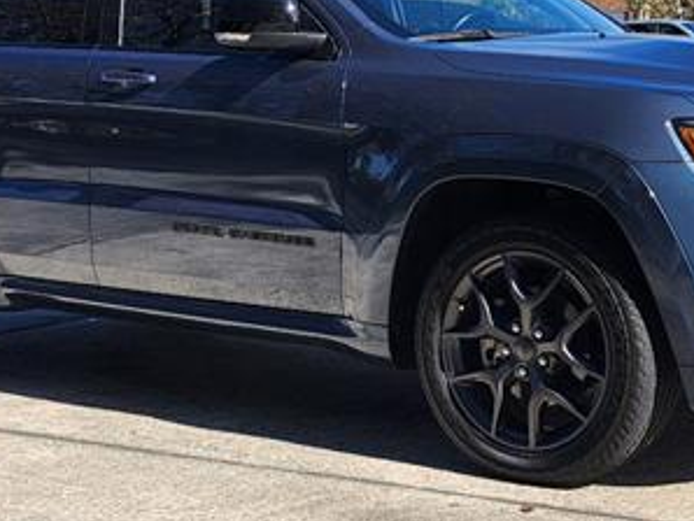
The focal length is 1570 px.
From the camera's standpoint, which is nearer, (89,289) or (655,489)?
(655,489)

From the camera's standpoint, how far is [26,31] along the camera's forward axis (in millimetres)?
6076

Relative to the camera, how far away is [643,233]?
4439mm

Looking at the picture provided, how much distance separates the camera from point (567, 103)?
180 inches

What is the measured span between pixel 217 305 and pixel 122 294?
0.48m

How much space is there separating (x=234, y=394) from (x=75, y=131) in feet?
4.10

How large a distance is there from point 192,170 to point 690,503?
1981 millimetres

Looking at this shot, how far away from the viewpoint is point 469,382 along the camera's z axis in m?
4.90

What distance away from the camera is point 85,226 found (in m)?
5.74

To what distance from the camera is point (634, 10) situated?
5365 cm

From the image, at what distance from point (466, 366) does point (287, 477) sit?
0.68m

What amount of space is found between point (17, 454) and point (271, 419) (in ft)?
3.05

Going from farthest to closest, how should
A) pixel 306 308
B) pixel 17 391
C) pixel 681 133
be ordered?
pixel 17 391 → pixel 306 308 → pixel 681 133

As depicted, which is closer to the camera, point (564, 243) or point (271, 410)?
point (564, 243)

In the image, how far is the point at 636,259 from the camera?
452 centimetres

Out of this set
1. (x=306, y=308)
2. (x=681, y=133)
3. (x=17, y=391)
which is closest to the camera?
(x=681, y=133)

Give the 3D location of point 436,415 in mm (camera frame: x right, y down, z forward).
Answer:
(283, 486, 4991)

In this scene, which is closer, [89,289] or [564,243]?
[564,243]

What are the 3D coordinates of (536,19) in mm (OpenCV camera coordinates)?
(684, -868, 5624)

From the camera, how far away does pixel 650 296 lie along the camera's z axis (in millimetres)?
4563

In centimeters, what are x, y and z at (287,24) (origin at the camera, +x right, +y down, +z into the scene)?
(-19, -76, 504)

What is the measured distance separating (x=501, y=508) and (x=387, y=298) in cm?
77

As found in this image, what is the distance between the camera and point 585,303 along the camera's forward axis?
4.65 m
